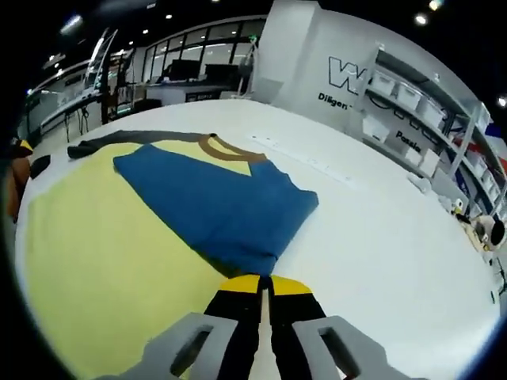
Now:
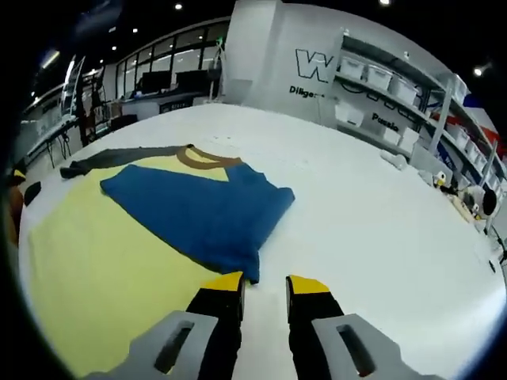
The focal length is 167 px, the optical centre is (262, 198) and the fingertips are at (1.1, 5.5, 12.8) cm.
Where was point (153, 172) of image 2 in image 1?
[171, 155]
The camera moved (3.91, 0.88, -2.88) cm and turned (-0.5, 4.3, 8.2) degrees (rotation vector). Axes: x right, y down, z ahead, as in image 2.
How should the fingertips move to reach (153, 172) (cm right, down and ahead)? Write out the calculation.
Match in image 1: (171, 155)
Lens distortion: too large to triangulate
Estimated depth ≈ 23.7 cm
Right of the camera ≈ -18.5 cm
Down from the camera ≈ -4.4 cm
From the fingertips = (right, down, depth) − fingertips = (-18.5, -4.4, 23.7) − (1.1, 5.5, 12.8) = (-19.6, -9.9, 10.9) cm
Between the fingers? no
